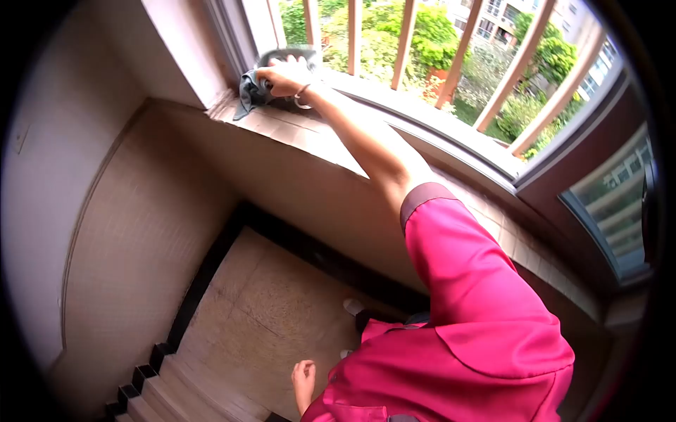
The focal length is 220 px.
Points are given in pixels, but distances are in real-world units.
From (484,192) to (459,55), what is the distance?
0.28 metres

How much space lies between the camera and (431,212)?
18.0cm

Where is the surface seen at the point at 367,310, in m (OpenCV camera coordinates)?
(0.212, 0.567, 1.152)

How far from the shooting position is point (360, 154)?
10.51 inches

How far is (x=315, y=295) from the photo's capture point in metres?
1.22

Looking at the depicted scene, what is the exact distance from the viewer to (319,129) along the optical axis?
405 mm

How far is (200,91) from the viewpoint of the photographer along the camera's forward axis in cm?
36.6

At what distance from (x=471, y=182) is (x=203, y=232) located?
4.507 feet

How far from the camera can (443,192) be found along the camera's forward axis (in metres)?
0.19

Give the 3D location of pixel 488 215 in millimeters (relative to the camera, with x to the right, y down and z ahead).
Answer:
(306, 5, 338)

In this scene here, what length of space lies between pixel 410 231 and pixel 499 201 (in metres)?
0.29

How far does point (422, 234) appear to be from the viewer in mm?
180

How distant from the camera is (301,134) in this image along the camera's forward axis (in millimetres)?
402

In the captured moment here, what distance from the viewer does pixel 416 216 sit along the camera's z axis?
189 millimetres

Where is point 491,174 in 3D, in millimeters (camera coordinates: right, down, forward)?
(303, -75, 320)
